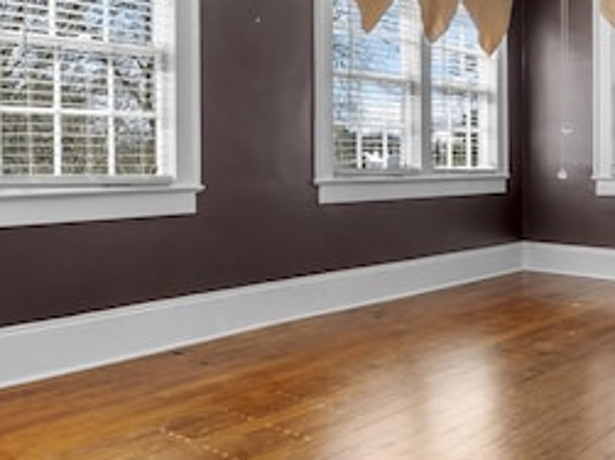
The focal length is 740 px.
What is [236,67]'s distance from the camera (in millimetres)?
4234

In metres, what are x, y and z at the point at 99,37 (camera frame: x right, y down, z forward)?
(-1.04, -0.97, 3.66)

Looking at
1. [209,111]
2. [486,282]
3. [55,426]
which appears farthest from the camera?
[486,282]

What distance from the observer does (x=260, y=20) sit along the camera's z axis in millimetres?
4324

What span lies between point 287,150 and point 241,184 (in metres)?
0.42

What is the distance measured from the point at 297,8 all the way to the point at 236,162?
108 centimetres

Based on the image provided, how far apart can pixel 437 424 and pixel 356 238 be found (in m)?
2.29

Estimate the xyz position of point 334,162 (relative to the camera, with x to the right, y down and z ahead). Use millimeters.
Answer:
(187, -462, 4878)

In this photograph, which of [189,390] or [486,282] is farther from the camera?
[486,282]

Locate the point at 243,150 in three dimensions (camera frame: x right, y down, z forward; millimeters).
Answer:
(-369, -482, 4339)

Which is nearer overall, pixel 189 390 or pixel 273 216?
pixel 189 390

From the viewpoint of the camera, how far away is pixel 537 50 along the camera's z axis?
6420 mm

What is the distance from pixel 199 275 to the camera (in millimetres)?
4189

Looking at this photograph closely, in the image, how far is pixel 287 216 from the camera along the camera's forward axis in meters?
4.63

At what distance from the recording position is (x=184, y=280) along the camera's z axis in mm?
4124

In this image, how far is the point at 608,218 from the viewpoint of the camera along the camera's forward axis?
6.11m

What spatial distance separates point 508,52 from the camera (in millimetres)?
6383

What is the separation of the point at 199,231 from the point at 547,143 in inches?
144

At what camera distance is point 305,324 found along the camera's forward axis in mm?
4601

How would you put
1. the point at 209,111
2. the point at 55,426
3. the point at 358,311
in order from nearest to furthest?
the point at 55,426 < the point at 209,111 < the point at 358,311

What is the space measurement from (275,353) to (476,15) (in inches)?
135

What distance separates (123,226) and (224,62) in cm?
110

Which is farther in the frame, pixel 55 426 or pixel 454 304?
pixel 454 304
